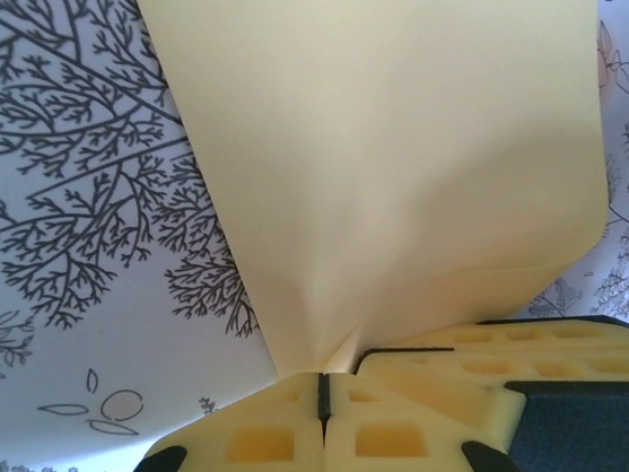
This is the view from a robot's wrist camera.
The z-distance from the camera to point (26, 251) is 7 cm.
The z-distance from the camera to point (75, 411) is 8 cm.
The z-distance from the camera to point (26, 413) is 8 cm.
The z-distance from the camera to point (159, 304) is 8 cm.
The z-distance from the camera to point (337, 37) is 8 cm.
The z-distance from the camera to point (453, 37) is 9 cm.
